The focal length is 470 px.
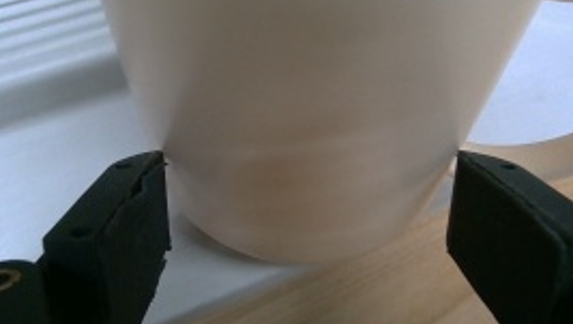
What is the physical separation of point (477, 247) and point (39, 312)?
0.07m

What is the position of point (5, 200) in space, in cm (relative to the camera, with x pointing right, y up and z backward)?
(-8.3, -1.1, -13.4)

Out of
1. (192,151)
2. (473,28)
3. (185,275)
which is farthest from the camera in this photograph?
(185,275)

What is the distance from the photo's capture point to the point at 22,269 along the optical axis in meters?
0.06

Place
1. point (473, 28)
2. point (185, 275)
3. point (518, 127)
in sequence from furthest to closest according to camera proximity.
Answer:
point (518, 127) → point (185, 275) → point (473, 28)

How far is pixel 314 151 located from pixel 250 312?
0.248ft

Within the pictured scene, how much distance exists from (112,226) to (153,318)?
0.06 m

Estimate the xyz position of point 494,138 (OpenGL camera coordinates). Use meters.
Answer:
(0.067, 0.008, -0.152)

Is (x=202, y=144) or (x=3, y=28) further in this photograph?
(x=3, y=28)

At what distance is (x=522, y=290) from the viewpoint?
7.7 cm

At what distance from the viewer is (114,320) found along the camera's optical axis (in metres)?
0.07

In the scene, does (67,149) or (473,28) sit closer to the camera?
(473,28)

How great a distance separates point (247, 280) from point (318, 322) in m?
0.03

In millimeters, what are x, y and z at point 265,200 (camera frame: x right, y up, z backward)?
(-4, -7, -88)

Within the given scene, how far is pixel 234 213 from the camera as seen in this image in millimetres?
95

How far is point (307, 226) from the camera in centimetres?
9.6

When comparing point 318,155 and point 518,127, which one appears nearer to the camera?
point 318,155

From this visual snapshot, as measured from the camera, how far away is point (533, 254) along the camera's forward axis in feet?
0.24

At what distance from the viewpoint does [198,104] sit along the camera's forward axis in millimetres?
72

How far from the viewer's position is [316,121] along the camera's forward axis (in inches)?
2.74

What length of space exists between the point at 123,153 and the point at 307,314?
0.07 meters

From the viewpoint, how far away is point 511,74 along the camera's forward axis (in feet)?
0.55

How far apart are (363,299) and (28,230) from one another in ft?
0.32
